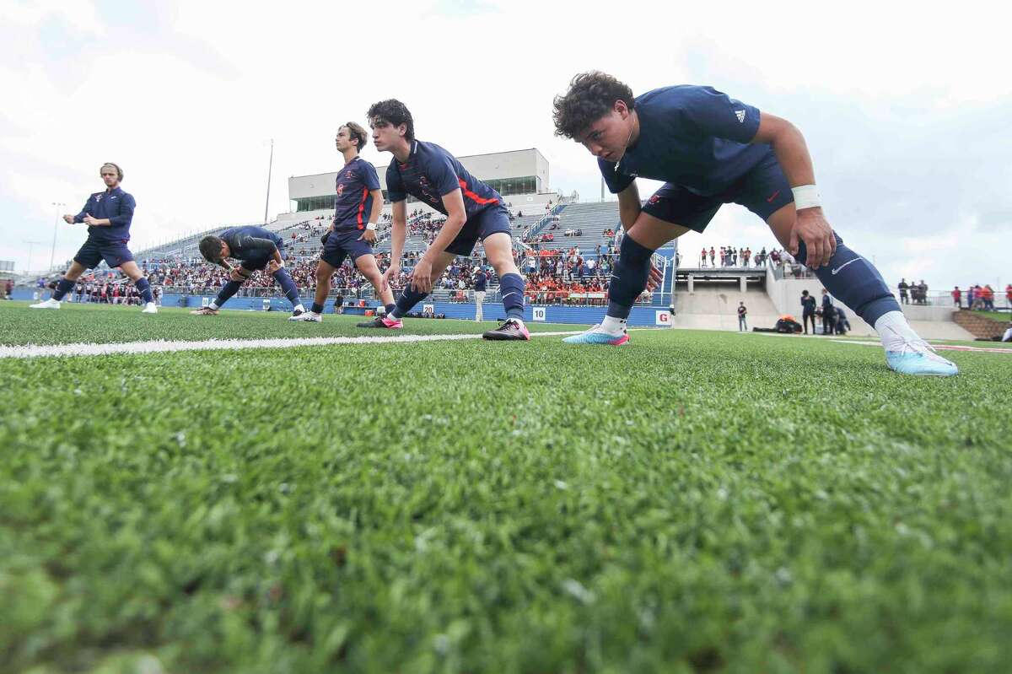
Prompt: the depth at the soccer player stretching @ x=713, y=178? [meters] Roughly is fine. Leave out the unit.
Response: 2.0

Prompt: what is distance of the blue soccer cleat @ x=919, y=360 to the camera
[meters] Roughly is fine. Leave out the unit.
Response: 1.7

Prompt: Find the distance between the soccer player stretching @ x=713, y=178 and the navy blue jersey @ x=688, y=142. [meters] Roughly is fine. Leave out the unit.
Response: 0.2

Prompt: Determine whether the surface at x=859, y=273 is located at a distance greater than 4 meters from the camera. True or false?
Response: False

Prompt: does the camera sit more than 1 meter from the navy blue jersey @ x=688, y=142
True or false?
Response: True

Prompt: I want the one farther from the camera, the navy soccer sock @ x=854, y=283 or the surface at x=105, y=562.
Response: navy soccer sock @ x=854, y=283

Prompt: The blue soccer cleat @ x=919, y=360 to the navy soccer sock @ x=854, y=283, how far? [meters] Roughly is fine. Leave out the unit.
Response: 0.3

